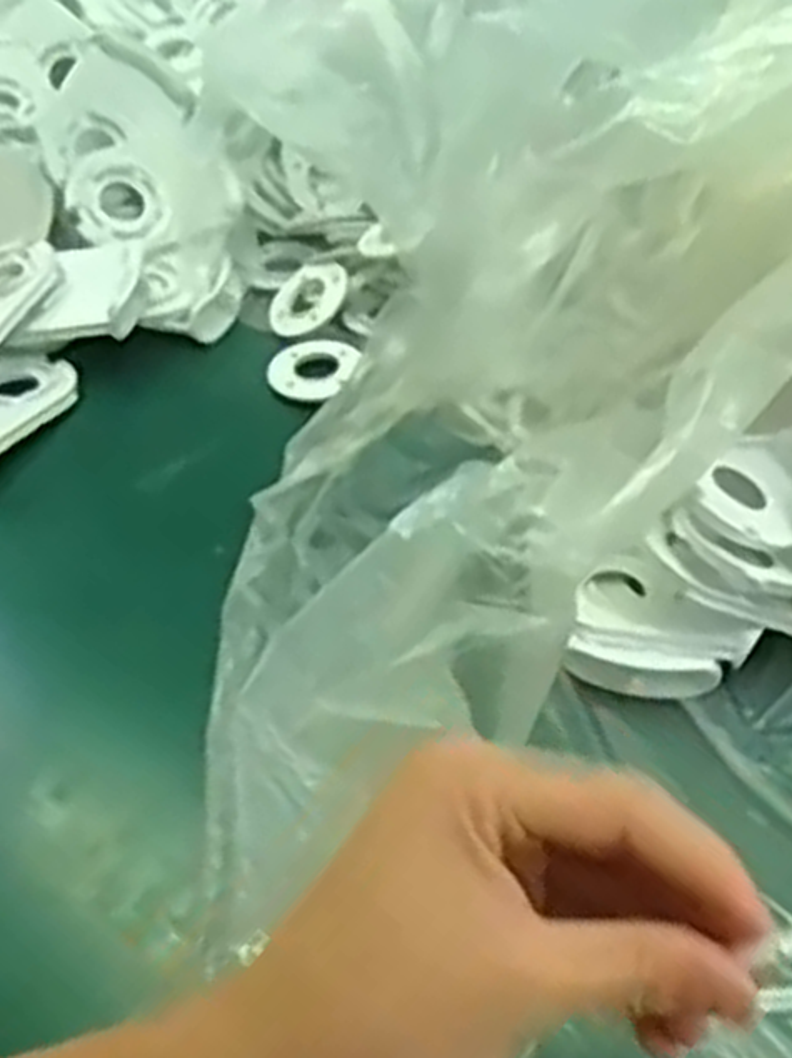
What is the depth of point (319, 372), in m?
0.628
